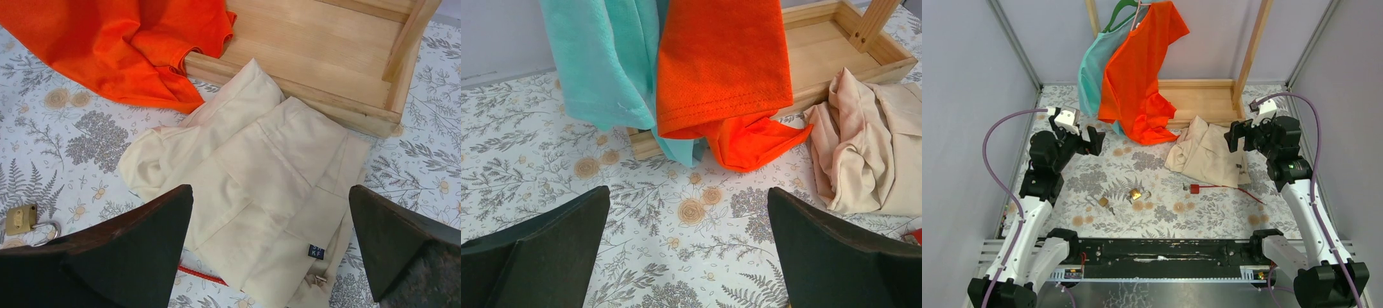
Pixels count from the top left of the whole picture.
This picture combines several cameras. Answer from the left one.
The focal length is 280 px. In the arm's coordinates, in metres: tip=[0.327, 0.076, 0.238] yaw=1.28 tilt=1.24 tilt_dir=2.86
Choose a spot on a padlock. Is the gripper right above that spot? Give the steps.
Padlock: at (20, 219)
Where the gripper would land: (278, 229)
Error right in the image ≈ -0.351 m
Error up in the image ≈ 0.017 m
Image right, in the arm's axes = (cos(yaw), sin(yaw)) = (cos(1.28), sin(1.28)) = (0.287, 0.958)
Image up, in the arm's axes = (-sin(yaw), cos(yaw)) = (-0.958, 0.287)
Move = error right * image right + error up * image up = -0.351 * (0.287, 0.958) + 0.017 * (-0.958, 0.287) = (-0.117, -0.331) m
New position = tip + move = (0.327, 0.076) + (-0.117, -0.331) = (0.210, -0.255) m
Distance to move = sqrt((-0.117)^2 + (-0.331)^2) = 0.351 m
Lined up (within 0.02 m)? 0.351 >= 0.02, so no
